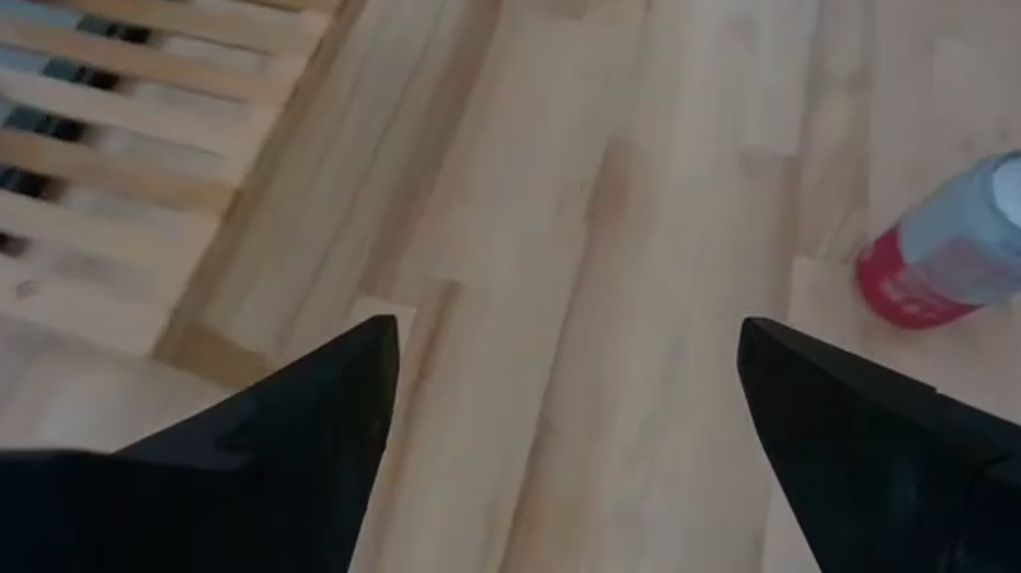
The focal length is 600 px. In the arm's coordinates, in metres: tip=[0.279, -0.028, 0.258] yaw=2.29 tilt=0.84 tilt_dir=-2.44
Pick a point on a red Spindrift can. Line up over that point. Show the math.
Red Spindrift can: pixel (1010, 222)
Spot straight below the gripper: (536, 496)
Gap right in the picture ≈ 0.223 m
Gap up in the picture ≈ 0.108 m
Picture right, in the arm's axes = (cos(yaw), sin(yaw)) = (cos(2.29), sin(2.29)) = (-0.659, 0.752)
Picture up, in the arm's axes = (-sin(yaw), cos(yaw)) = (-0.752, -0.659)
Move = gap right * picture right + gap up * picture up = 0.223 * (-0.659, 0.752) + 0.108 * (-0.752, -0.659) = (-0.228, 0.097) m
Goal = tip + move = (0.279, -0.028) + (-0.228, 0.097) = (0.051, 0.069) m
Distance to move = sqrt((-0.228)^2 + 0.097^2) = 0.248 m
Lined up to begin with (within 0.02 m)? 0.248 >= 0.02, so no
